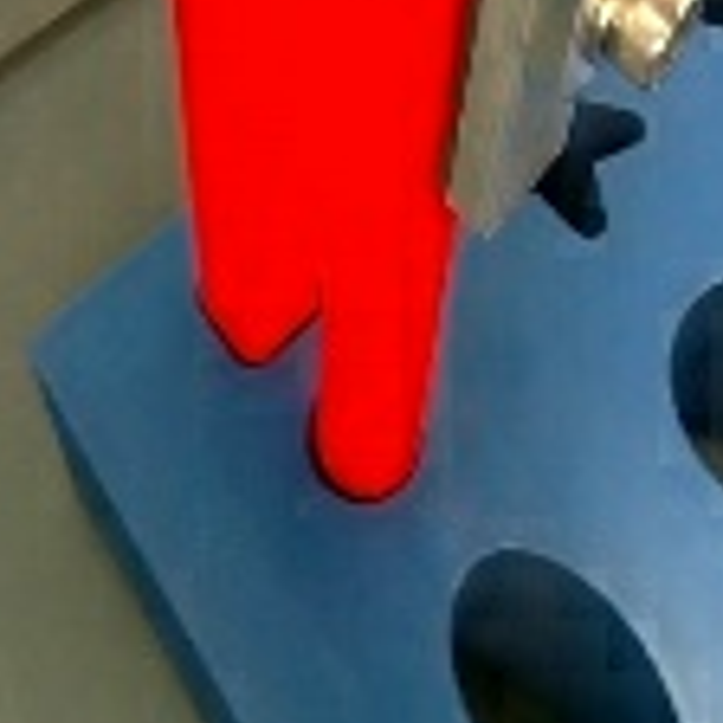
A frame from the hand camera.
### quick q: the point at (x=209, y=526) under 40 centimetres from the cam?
Yes

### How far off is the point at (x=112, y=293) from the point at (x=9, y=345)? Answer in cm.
6.7 centimetres

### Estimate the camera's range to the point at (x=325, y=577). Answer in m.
0.189 metres

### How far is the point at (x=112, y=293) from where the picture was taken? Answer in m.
0.215 metres

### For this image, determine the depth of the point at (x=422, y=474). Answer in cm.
19.8 centimetres

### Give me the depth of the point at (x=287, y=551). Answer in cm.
19.1 centimetres

